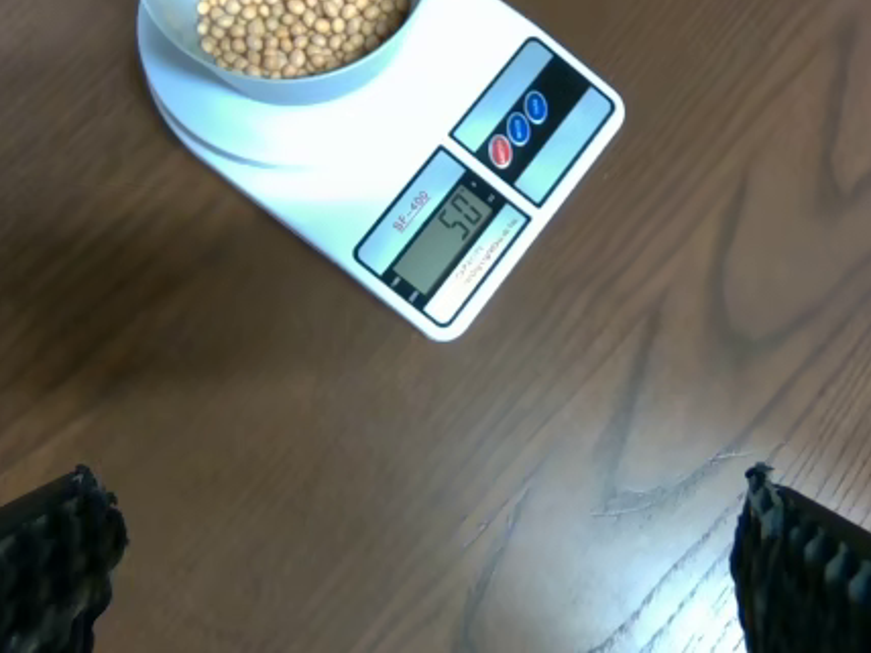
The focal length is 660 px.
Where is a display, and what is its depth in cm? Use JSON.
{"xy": [460, 216], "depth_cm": 30.8}
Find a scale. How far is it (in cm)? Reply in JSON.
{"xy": [416, 173], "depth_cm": 30.7}
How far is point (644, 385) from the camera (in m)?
0.314
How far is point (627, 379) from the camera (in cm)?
31.5
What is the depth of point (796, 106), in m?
0.346
